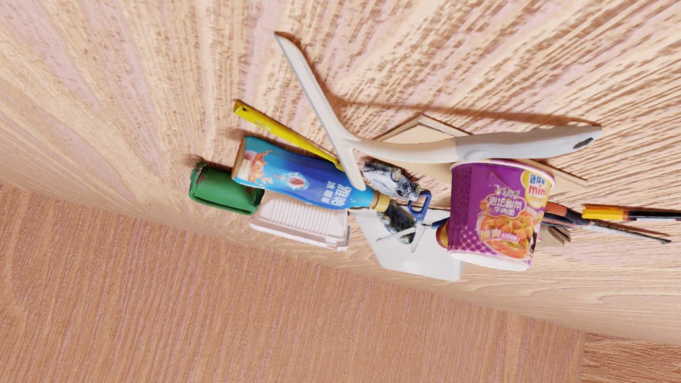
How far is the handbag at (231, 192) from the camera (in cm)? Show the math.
Endpoints: (189, 177), (258, 207)
Real size ≈ 13.4 cm
Size in pixels = √((258 − 189)² + (207 − 177)²) = 75 px
Focal length ≈ 490 px
Depth = focal length × real size ÷ size in pixels = 490 × 13.4 ÷ 75 = 87.5 cm
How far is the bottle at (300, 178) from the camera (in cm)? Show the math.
Endpoints: (236, 156), (388, 206)
Real size ≈ 21.9 cm
Size in pixels = √((388 − 236)² + (206 − 156)²) = 160 px
Depth = focal length × real size ÷ size in pixels = 490 × 21.9 ÷ 160 = 67.1 cm
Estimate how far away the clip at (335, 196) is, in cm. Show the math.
Endpoints: (305, 201), (374, 190)
Real size ≈ 10.4 cm
Size in pixels = √((374 − 305)² + (201 − 190)²) = 70 px
Depth = focal length × real size ÷ size in pixels = 490 × 10.4 ÷ 70 = 72.8 cm
